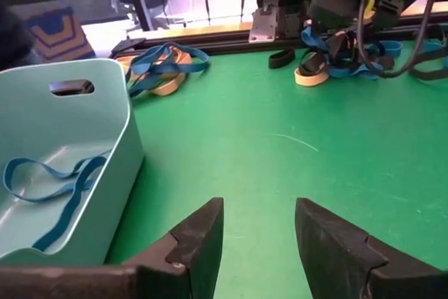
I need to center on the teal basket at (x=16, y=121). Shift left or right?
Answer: left
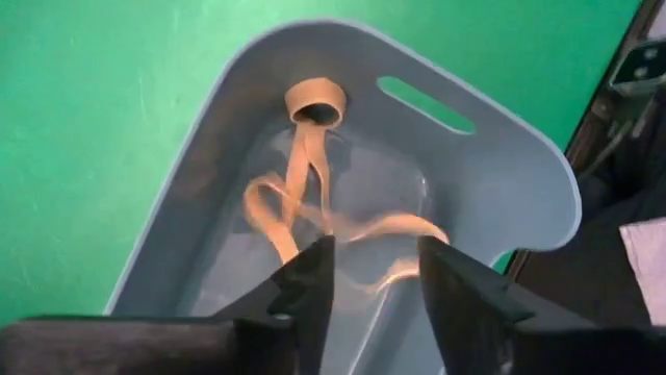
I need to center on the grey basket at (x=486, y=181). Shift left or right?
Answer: right
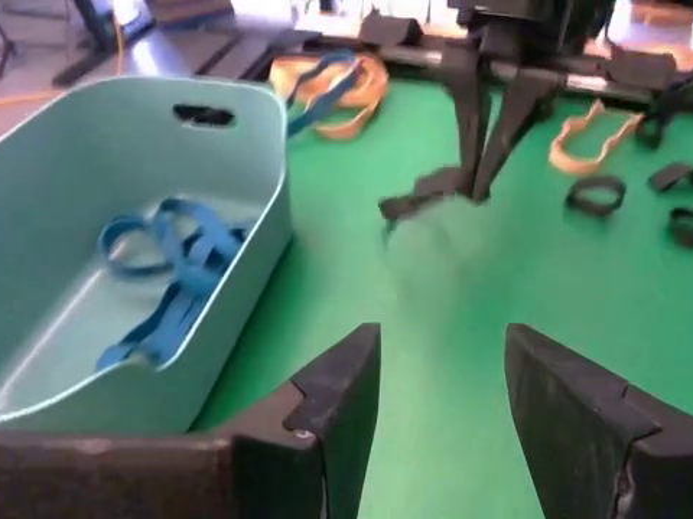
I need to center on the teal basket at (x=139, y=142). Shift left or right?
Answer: left
